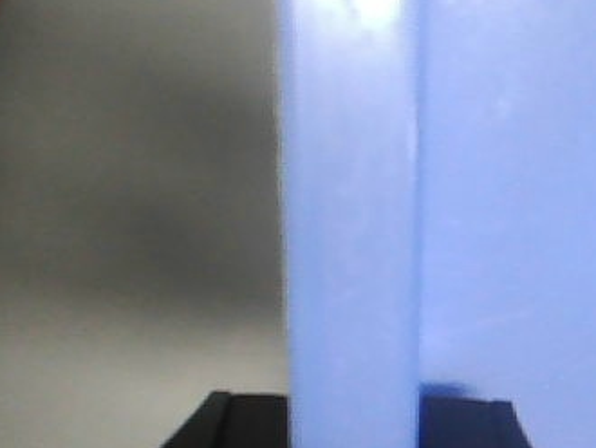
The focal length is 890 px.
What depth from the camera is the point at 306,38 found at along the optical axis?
69mm

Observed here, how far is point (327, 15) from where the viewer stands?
0.223 ft

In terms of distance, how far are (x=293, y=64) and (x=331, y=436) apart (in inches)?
1.35

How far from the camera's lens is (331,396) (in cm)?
8.1

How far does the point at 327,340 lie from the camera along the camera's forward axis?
78mm

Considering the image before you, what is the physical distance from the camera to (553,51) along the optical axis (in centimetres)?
12.6

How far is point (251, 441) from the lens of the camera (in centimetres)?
9.6

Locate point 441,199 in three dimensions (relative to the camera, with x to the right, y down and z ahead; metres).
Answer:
(0.022, -0.004, 0.136)

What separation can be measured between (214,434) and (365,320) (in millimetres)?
28

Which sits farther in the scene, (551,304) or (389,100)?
(551,304)

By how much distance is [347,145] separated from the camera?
0.235ft

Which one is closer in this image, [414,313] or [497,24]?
[414,313]

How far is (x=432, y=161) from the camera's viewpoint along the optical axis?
0.134 metres

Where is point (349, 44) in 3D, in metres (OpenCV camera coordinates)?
(0.004, -0.014, 0.069)

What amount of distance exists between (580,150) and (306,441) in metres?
0.070

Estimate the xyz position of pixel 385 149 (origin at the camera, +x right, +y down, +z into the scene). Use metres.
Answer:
(0.007, -0.006, 0.071)

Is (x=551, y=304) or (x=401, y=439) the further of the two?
(x=551, y=304)

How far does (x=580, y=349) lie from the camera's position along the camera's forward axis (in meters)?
0.137
